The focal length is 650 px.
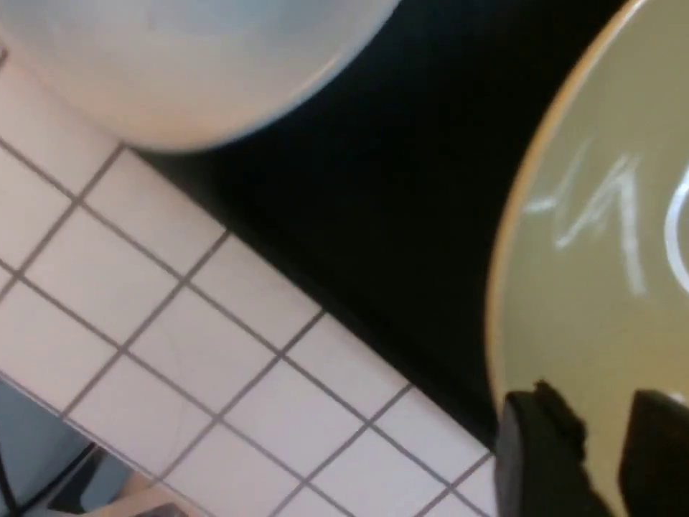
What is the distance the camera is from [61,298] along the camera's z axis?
24.7 centimetres

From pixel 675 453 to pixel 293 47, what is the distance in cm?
16.9

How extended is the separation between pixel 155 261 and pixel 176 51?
7.6cm

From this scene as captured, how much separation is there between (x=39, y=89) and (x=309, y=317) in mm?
126

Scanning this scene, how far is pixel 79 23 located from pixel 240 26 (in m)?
0.053

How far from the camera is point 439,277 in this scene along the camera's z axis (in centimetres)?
25.3

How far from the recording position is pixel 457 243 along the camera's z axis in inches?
9.80

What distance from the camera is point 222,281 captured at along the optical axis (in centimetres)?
24.9

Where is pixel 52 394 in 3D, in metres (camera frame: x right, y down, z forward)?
(-0.117, 0.054, 0.259)

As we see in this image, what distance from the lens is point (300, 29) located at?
0.221 meters

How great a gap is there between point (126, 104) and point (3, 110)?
1.64 inches

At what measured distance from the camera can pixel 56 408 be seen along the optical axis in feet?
0.854

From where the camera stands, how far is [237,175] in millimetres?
235

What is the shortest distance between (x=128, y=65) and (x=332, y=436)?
6.47 inches

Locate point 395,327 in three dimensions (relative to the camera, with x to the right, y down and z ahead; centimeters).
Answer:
(2.0, 2.8, 25.9)

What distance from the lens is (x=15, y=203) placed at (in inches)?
9.21

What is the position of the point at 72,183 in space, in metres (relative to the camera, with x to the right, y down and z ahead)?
(-0.097, -0.027, 0.233)

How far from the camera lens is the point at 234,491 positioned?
0.907ft
